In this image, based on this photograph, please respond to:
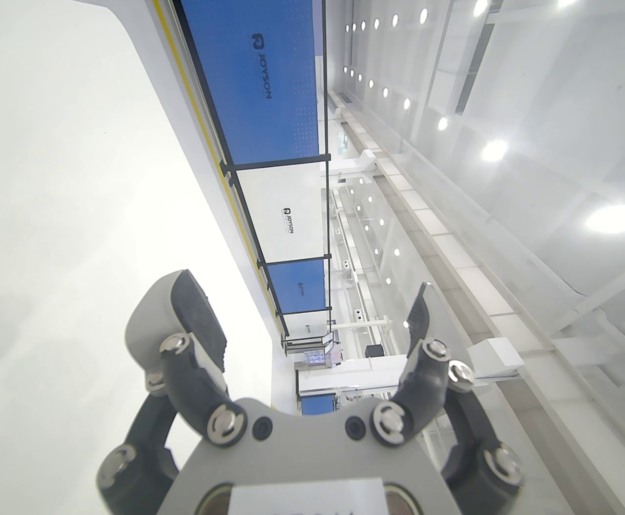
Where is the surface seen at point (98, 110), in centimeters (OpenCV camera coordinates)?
(-19.9, -14.5, 21.0)

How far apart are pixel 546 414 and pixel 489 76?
13.871 ft

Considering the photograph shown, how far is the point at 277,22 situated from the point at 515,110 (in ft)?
10.309

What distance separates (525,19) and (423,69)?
1674 mm

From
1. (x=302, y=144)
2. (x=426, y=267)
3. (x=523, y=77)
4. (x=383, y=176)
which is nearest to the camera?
(x=302, y=144)

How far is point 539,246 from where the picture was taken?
273.3cm

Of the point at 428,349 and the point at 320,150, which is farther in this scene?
the point at 320,150

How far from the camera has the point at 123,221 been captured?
231 mm

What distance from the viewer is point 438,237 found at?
3.907 metres

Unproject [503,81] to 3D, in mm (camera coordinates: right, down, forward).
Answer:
(2445, -2229, 2692)

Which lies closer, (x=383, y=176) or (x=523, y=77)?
(x=523, y=77)

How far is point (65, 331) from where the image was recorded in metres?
0.170

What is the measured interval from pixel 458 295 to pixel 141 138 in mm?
4544

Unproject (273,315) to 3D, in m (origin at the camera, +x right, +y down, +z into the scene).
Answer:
(-0.442, 0.763, 2.995)

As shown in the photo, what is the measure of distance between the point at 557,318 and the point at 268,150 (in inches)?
151.73

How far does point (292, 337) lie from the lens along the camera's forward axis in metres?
3.272

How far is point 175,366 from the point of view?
0.235 ft

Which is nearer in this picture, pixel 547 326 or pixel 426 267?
pixel 547 326

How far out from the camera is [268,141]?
1.433m

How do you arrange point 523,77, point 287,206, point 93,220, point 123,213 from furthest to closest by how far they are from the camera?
point 523,77, point 287,206, point 123,213, point 93,220

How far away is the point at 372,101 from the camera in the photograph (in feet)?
18.470

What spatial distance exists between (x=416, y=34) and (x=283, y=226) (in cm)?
473.0

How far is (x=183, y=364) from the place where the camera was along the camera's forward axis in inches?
2.84
